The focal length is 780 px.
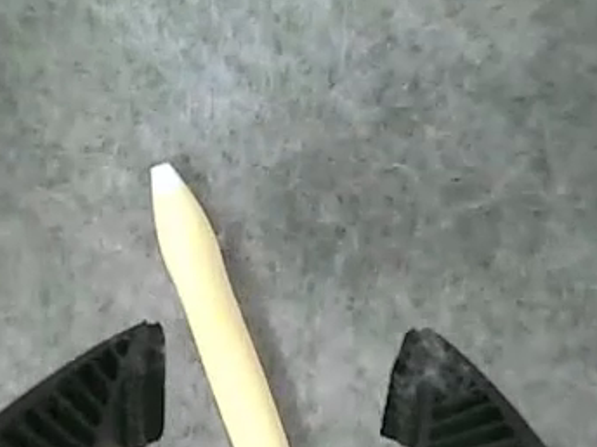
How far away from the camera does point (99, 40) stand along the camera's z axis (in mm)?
153

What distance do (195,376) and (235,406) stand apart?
0.036 ft

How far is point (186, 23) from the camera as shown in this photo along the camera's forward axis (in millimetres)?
155

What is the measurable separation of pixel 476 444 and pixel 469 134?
0.080m

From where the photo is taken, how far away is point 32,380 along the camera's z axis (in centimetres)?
16.0

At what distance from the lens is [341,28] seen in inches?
6.27

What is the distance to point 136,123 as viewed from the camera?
0.510 feet

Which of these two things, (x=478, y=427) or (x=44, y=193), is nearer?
(x=478, y=427)

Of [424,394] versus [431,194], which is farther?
[431,194]

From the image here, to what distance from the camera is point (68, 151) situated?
15.4 cm

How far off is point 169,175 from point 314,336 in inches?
1.82

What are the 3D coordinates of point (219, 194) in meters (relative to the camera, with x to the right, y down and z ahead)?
(-0.016, -0.006, 0.160)

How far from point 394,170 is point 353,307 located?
3.0 cm

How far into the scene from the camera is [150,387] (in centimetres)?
11.6

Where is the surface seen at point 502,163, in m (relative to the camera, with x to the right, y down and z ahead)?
(0.042, -0.012, 0.168)

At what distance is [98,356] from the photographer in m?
0.116

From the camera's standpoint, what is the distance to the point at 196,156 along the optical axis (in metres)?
0.158

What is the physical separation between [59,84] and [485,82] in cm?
8.7

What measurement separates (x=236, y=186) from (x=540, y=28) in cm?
7.0

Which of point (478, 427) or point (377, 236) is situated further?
point (377, 236)

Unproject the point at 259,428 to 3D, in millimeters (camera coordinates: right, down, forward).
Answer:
(-8, 43, 162)
